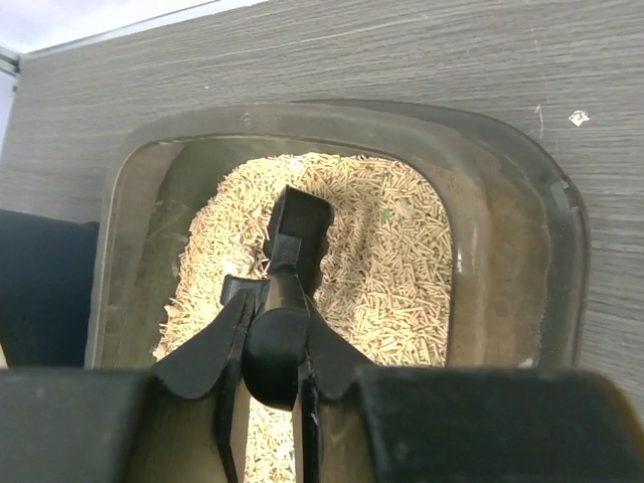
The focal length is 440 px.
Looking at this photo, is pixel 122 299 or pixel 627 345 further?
pixel 122 299

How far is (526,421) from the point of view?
3.3 centimetres

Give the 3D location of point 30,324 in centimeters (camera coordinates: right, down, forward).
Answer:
(-20.9, 6.0, 29.1)

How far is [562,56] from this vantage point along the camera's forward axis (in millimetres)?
237

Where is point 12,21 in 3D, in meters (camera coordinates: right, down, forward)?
(-0.402, -0.287, 0.527)

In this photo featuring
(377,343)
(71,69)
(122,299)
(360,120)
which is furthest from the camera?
(71,69)

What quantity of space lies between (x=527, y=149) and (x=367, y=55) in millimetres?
158

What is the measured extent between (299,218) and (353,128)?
2.15 inches

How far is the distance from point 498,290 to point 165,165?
0.22 metres

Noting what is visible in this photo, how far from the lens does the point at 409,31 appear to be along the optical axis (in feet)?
0.94

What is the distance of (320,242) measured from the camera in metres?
0.20

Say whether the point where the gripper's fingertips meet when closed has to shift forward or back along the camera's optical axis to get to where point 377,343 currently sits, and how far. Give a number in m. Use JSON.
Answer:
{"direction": "forward", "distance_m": 0.092}

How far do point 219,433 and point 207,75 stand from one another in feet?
1.22

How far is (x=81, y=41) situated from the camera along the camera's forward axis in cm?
51.6

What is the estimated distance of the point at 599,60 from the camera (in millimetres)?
229

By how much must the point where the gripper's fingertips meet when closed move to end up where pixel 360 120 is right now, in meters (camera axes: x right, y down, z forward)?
(0.031, -0.063, 0.009)

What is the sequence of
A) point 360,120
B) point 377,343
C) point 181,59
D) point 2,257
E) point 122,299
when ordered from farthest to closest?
point 181,59 > point 2,257 > point 122,299 > point 377,343 > point 360,120

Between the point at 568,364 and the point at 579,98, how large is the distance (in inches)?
5.54

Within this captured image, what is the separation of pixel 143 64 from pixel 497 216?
1.369 feet

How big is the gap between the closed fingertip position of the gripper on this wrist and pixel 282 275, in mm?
17

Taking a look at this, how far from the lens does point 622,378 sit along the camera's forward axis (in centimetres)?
20.3

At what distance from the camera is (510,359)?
0.15m

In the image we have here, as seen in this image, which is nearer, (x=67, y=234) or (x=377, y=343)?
(x=377, y=343)

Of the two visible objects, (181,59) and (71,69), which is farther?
(71,69)

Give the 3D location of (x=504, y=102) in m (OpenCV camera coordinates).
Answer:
(0.099, -0.076, 0.248)

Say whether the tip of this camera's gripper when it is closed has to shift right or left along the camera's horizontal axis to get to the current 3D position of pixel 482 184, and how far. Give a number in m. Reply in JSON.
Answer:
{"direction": "right", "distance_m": 0.066}

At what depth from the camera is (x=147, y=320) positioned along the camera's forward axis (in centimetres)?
30.4
